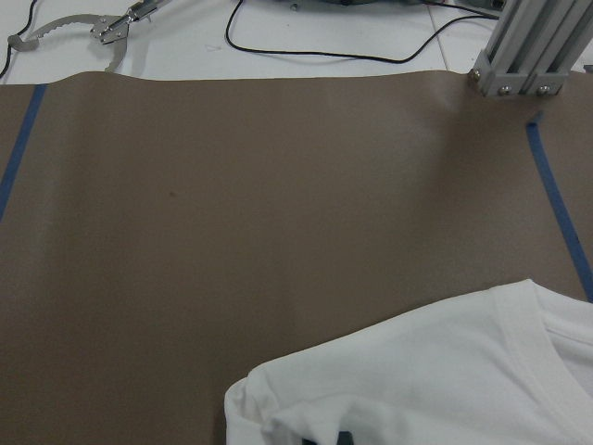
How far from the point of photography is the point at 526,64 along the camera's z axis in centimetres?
32.8

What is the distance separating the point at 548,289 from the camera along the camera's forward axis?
276 mm

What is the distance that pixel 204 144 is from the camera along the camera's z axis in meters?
0.332

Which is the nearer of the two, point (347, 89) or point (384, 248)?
point (384, 248)

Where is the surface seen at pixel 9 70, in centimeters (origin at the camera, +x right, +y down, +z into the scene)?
(-34.7, -18.6, 51.8)

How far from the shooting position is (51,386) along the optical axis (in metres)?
0.243

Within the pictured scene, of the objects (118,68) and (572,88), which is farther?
(118,68)

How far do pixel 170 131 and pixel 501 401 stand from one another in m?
0.292

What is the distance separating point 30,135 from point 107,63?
23.2 cm

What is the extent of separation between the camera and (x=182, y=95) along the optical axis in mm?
356

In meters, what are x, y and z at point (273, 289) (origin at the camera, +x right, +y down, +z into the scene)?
(-0.015, 0.041, 0.274)

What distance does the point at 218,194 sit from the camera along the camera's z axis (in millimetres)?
309

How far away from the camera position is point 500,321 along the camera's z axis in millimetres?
265

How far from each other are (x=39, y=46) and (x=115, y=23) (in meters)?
0.104

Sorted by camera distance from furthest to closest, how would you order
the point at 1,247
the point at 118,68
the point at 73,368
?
1. the point at 118,68
2. the point at 1,247
3. the point at 73,368

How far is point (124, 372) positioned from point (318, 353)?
0.112 metres

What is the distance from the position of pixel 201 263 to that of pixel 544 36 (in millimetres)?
289

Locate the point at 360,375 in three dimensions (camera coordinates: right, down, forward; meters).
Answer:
(0.037, 0.086, 0.247)

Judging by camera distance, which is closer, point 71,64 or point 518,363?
point 518,363

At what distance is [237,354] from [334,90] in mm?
227

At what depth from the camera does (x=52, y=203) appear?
30.3cm

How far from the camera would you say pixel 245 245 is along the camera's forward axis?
28.9cm

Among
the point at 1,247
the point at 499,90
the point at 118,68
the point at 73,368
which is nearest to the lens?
the point at 73,368
